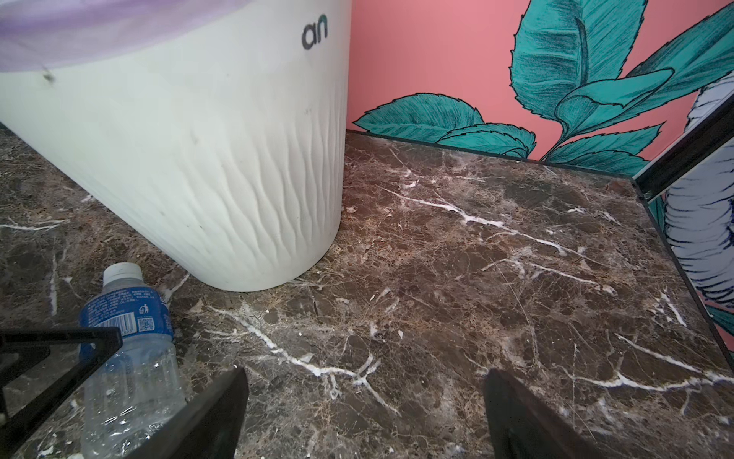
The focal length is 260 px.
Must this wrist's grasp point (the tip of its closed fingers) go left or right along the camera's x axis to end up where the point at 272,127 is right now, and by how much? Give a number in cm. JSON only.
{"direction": "left", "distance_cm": 5.4}

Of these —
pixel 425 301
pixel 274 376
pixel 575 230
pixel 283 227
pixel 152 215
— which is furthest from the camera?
pixel 575 230

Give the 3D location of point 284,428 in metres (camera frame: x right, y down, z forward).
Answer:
(-0.072, 0.163, 0.233)

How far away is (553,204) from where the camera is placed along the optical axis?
399 millimetres

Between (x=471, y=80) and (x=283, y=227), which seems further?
(x=471, y=80)

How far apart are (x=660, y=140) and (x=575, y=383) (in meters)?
0.424

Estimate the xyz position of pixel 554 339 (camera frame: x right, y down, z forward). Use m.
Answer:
(0.213, 0.106, 0.287)

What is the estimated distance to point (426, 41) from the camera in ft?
1.270

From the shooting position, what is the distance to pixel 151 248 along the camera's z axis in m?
0.328

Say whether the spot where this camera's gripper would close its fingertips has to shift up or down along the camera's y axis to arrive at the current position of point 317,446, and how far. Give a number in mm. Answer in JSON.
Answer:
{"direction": "down", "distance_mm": 123}

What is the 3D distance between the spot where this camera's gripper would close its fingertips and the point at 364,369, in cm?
18.4

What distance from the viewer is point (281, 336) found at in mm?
276

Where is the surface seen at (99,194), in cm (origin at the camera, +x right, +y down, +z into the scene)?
(-16.7, -2.5, 16.2)

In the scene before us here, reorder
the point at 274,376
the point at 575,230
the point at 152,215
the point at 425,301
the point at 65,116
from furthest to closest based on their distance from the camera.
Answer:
the point at 575,230 → the point at 425,301 → the point at 274,376 → the point at 152,215 → the point at 65,116

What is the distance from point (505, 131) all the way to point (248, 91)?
468 millimetres

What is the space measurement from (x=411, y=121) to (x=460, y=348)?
0.375 m

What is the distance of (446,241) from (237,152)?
279 millimetres

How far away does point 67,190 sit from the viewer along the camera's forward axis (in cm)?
37.2

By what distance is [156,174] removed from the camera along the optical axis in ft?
0.475

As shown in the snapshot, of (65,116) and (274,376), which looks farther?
(274,376)

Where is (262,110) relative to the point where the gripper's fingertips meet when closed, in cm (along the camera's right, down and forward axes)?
(-5.5, -11.6, 4.9)

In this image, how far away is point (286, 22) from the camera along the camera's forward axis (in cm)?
12.3

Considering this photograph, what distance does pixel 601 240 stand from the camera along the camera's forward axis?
0.364 metres

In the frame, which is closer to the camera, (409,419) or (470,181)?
(409,419)

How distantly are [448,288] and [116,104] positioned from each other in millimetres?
313

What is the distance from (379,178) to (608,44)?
1.154ft

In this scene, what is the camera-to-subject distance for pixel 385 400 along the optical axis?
0.815 ft
